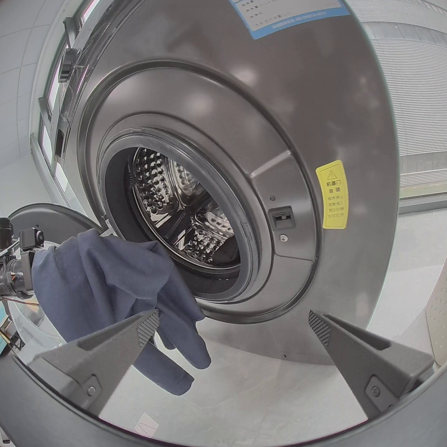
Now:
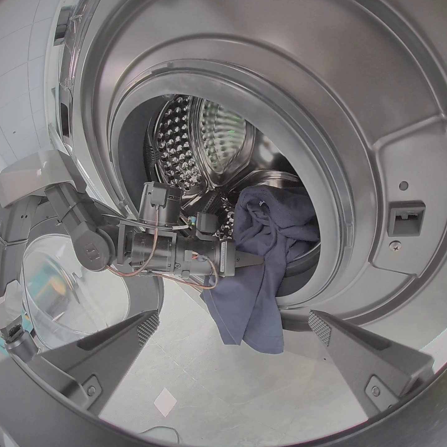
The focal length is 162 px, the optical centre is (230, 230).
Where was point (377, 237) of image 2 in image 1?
[271, 234]
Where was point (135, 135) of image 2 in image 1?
[118, 164]
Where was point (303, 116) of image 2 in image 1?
[209, 163]
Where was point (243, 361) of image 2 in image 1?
[214, 367]
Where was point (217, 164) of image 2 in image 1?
[187, 186]
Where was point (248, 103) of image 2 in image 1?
[182, 156]
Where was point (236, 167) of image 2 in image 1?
[203, 189]
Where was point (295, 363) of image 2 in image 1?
[263, 365]
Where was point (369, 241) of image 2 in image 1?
[266, 235]
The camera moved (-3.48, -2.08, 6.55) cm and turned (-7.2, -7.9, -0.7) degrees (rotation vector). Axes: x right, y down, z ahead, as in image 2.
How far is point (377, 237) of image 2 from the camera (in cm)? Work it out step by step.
Same point in image 1: (271, 234)
Lens distortion: too large to triangulate
Depth by eye ≈ 8.1 cm
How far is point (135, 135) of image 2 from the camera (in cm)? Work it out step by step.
Same point in image 1: (118, 164)
Lens distortion: too large to triangulate
Depth by eye ≈ 17.0 cm
